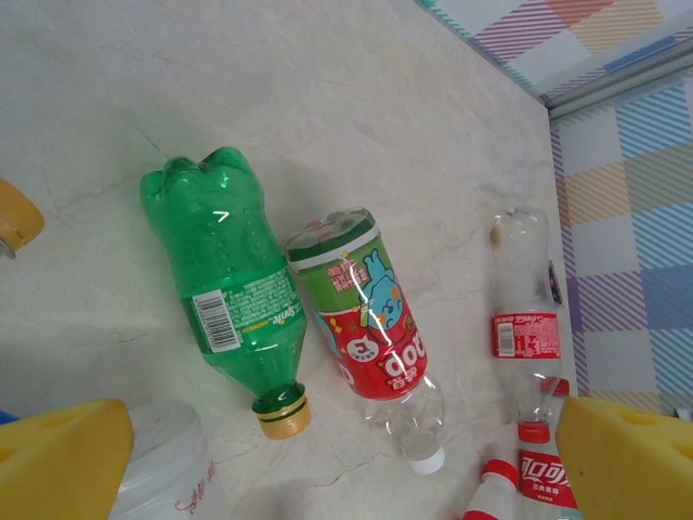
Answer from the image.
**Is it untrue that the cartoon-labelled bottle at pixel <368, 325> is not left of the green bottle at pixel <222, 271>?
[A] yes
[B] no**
B

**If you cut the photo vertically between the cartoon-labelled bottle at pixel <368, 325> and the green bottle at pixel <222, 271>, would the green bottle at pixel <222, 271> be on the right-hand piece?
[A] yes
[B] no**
B

